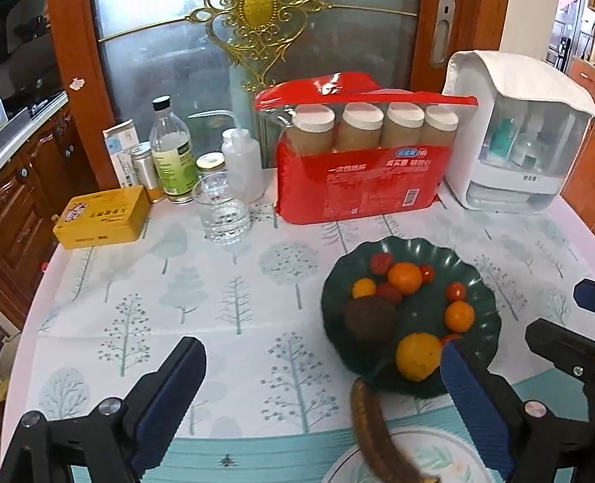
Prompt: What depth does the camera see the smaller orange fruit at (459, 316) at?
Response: 34.8 cm

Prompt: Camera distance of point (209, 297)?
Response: 42.2 cm

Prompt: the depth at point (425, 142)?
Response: 43.1 cm

